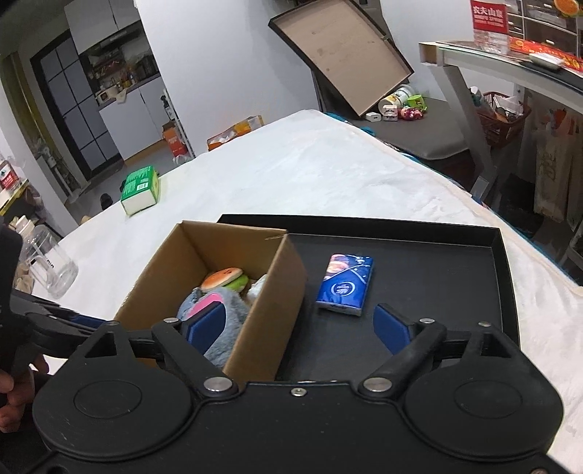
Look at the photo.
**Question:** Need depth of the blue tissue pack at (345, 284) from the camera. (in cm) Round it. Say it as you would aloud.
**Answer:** Twenty-seven centimetres

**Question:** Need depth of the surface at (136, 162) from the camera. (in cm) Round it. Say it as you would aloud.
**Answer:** Two hundred twenty-three centimetres

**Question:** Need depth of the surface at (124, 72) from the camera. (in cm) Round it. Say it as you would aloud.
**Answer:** One hundred ninety-five centimetres

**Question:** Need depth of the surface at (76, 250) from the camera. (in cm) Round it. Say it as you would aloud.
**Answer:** Fifty-five centimetres

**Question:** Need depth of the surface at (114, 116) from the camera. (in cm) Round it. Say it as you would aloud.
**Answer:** One hundred ninety-two centimetres

